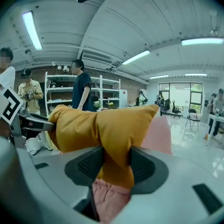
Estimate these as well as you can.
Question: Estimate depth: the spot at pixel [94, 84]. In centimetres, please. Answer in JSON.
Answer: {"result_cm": 287.0}

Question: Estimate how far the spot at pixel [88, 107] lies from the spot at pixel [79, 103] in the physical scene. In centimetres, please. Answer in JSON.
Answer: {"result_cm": 16.0}

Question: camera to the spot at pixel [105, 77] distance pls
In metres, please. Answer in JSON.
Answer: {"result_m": 3.140}

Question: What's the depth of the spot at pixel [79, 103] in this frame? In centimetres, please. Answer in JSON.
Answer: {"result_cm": 100.4}

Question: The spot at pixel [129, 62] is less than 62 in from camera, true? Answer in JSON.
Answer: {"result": false}

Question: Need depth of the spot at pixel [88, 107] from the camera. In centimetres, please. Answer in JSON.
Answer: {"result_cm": 103.9}

